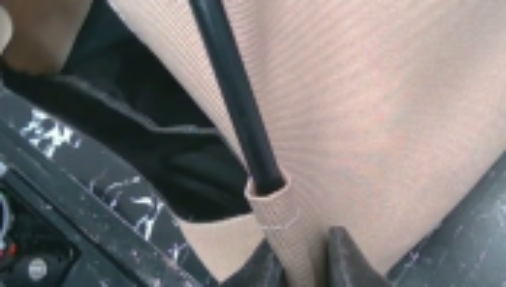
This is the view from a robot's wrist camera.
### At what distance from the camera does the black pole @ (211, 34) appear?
About 3.9in from the camera.

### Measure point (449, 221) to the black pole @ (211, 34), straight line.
Just about 11.4in.

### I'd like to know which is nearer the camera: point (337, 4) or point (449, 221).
point (337, 4)

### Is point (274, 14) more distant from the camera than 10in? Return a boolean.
False

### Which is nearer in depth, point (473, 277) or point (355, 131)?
I'd say point (355, 131).

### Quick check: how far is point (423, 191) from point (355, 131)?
1.5in

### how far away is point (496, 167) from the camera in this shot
It's about 13.1in away.

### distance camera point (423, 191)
Approximately 6.5in.

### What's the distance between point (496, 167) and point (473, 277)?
My estimate is 3.1in.

